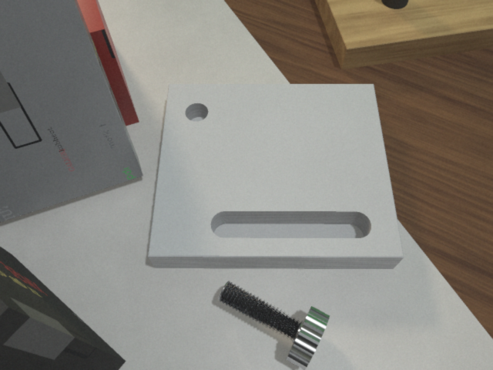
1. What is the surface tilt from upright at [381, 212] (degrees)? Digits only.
90
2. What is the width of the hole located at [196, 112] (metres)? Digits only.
0.015
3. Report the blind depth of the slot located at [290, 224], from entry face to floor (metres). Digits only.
0.018
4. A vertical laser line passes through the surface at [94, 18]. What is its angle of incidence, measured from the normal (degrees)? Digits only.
0
